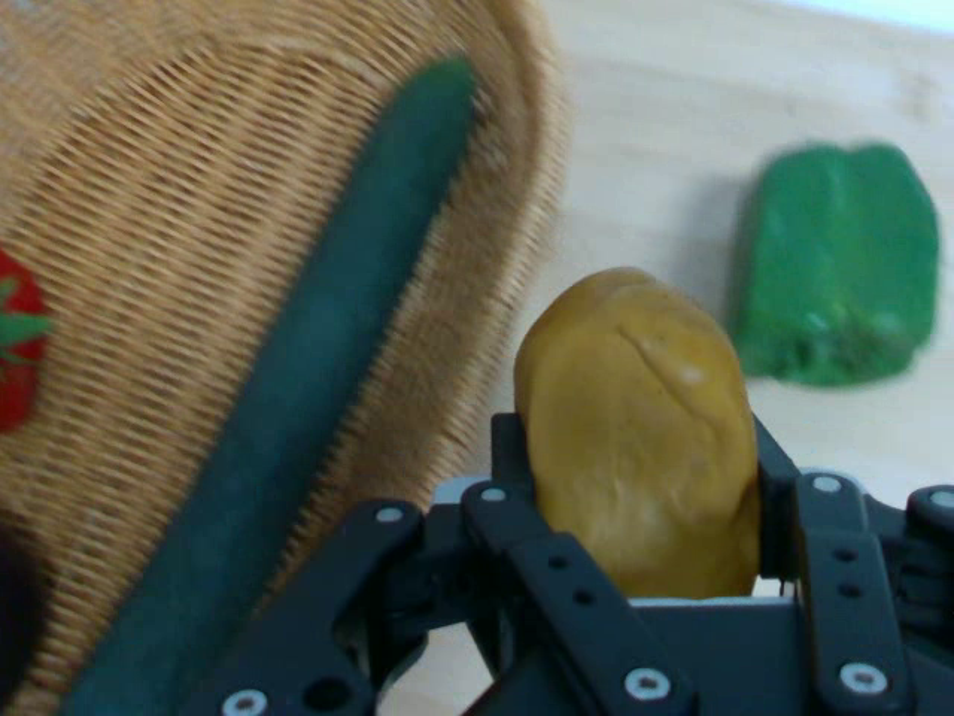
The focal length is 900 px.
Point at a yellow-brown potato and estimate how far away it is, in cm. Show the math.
Pixel: (638, 433)
Edge pixels: (528, 453), (752, 421)
Size in pixels = sqrt((752 - 528)**2 + (453 - 421)**2) = 226 px
Real size ~ 4.1 cm
Distance = focal length * real size / size in pixels = 900 * 4.1 / 226 = 16.3 cm
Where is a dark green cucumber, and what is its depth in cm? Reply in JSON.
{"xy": [312, 403], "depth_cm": 30.3}
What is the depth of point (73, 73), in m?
0.385
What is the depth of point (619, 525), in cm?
15.3
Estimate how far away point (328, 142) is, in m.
0.375
